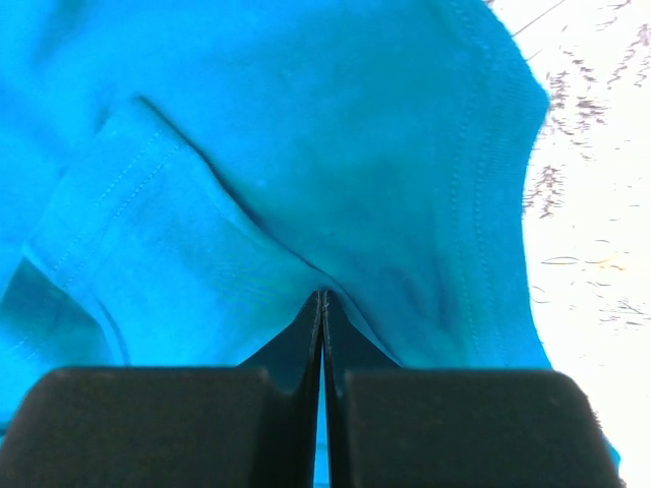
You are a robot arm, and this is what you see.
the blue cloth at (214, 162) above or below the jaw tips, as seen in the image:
Above
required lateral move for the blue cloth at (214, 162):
Left
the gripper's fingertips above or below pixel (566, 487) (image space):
Above
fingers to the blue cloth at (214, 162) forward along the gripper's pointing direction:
29 mm
